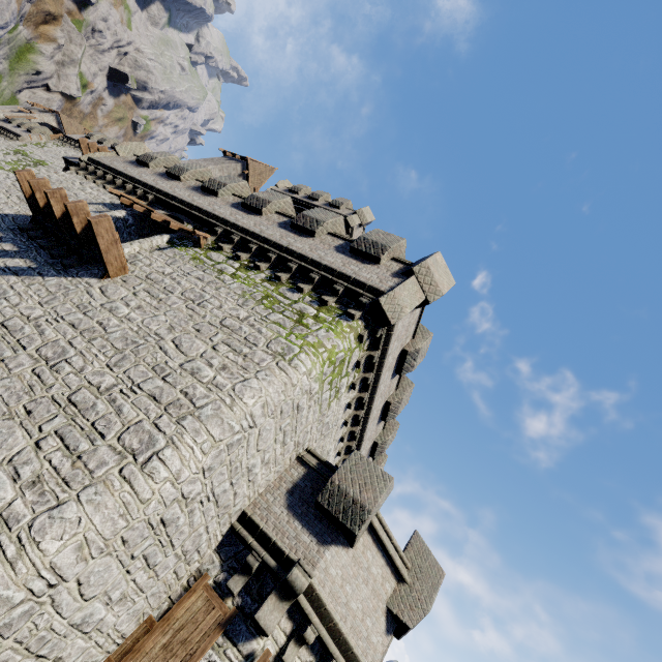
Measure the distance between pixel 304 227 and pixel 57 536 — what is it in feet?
37.1

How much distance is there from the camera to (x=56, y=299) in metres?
9.01

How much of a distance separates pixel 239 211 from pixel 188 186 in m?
4.17

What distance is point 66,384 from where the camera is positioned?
682cm

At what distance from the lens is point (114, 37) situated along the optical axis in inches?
2844

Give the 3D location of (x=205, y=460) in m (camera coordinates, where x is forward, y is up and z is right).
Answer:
(6.34, -2.49, -2.41)

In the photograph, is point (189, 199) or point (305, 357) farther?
point (189, 199)

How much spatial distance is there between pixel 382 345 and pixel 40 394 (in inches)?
340

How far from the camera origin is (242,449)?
7191 mm

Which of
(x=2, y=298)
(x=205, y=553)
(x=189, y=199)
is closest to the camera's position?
(x=205, y=553)

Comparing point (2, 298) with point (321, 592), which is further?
point (2, 298)

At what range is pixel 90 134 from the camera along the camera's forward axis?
38.2 m

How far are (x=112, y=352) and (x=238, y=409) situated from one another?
11.2 feet

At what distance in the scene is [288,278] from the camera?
1123cm

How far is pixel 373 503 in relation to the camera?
8.54 m

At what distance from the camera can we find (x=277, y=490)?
917cm

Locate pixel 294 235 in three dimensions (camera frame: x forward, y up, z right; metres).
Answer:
(13.02, 3.76, -1.44)

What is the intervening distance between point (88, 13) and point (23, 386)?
9309 cm

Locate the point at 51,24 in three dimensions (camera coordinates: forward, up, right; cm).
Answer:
(5612, 5200, -4744)

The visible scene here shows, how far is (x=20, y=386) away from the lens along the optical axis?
6.66m

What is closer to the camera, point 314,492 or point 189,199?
point 314,492

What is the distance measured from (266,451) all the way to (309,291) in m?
5.06

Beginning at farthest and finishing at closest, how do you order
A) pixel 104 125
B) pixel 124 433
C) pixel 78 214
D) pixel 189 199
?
pixel 104 125
pixel 189 199
pixel 78 214
pixel 124 433
